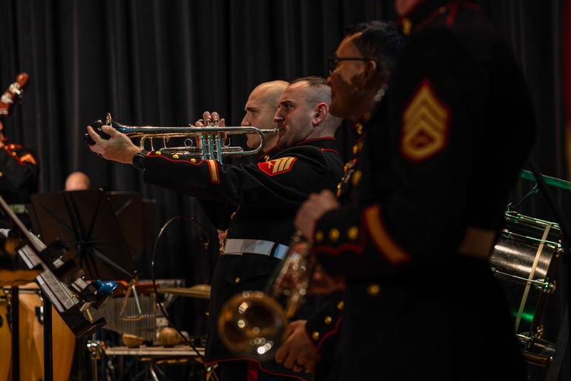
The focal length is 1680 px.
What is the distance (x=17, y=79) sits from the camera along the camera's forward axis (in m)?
12.5

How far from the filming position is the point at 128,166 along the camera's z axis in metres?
13.0

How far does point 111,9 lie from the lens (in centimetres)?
1327

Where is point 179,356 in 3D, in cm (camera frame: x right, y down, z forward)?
(-59, 92, 928)

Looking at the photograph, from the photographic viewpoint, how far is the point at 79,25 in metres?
13.4

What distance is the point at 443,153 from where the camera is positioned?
9.39ft

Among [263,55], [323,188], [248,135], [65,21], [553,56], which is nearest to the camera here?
[323,188]

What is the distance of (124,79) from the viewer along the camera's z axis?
514 inches

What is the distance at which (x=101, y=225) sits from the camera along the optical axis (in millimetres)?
8766

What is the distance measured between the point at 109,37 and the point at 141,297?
3.75 m

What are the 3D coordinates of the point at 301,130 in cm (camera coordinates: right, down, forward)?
(6, -24, 663)

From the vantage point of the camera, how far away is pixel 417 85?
2.98m

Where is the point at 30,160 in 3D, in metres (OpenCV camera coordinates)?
(-1.90, -0.22, 12.49)

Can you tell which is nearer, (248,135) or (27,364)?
(248,135)

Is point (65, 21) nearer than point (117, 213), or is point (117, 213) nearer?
point (117, 213)

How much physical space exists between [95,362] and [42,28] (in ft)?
17.8

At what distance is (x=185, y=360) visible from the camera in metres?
9.67

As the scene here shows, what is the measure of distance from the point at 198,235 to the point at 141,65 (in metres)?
1.52

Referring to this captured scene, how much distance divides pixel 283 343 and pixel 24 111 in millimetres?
10187

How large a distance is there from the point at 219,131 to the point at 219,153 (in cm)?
15

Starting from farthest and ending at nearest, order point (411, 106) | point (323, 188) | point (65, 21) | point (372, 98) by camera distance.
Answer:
point (65, 21)
point (323, 188)
point (372, 98)
point (411, 106)

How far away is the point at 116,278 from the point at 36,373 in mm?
1868

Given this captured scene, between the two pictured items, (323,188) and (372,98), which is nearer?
(372,98)
